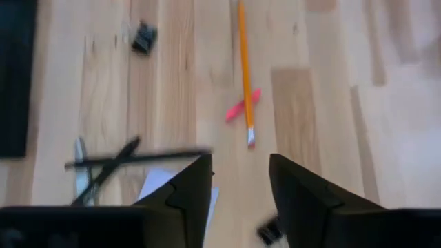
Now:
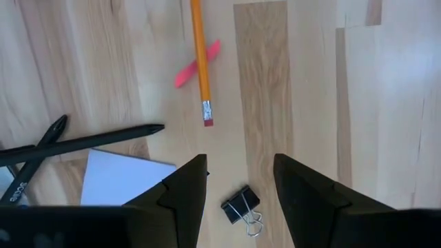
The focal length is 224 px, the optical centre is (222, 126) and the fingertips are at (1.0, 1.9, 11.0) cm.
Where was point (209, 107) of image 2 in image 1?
[253, 133]
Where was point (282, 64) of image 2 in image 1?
[309, 111]
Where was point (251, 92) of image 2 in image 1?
[284, 130]
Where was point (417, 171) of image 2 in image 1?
out of view
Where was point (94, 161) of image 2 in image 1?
[151, 178]
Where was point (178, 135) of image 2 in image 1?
[223, 161]
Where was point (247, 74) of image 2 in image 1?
[280, 116]
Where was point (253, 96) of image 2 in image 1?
[286, 133]
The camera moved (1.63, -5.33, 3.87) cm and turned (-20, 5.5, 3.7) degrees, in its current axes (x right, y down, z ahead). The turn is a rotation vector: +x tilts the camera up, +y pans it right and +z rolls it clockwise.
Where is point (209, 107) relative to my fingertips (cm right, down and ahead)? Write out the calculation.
In image 1: (253, 133)
Lens distortion: small
Without the rotation = (253, 133) rotated by (20, -5.5, -3.7) degrees = (230, 51)
Disparity in y = 51 - 107 = -56 px
Pixels from centre = 51 - 126 = -75 px
Depth = (focal length × move down - pixels from centre × move ahead) / disparity = (224 × (-5.33) - (-75) × 3.87) / (-56) = (-1193.92 - (-290.25)) / (-56) = -903.67 / (-56) = 16.1 cm
Right of the camera = (x - centre x) × depth / focal length = (209 - 222) × 16.1 / 224 = -0.9 cm
Down from the camera = (y - centre y) × depth / focal length = (107 - 126) × 16.1 / 224 = -1.4 cm
From the fingertips = (right, down, depth) - fingertips = (-0.9, -1.4, 16.1) - (1.0, 1.9, 11.0) = (-1.9, -3.3, 5.1) cm
Between the fingers? no
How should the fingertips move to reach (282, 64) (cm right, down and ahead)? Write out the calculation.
In image 1: (309, 111)
Lens distortion: small
Without the rotation = (309, 111) rotated by (20, -5.5, -3.7) degrees = (288, 24)
Disparity in y = 24 - 64 = -40 px
Pixels from centre = 24 - 126 = -102 px
Depth = (focal length × move down - pixels from centre × move ahead) / disparity = (224 × (-5.33) - (-102) × 3.87) / (-40) = (-1193.92 - (-394.74)) / (-40) = -799.18 / (-40) = 20.0 cm
Right of the camera = (x - centre x) × depth / focal length = (282 - 222) × 20.0 / 224 = 5.4 cm
Down from the camera = (y - centre y) × depth / focal length = (64 - 126) × 20.0 / 224 = -5.5 cm
From the fingertips = (right, down, depth) - fingertips = (5.4, -5.5, 20.0) - (1.0, 1.9, 11.0) = (4.4, -7.4, 9.0) cm
Between the fingers? no
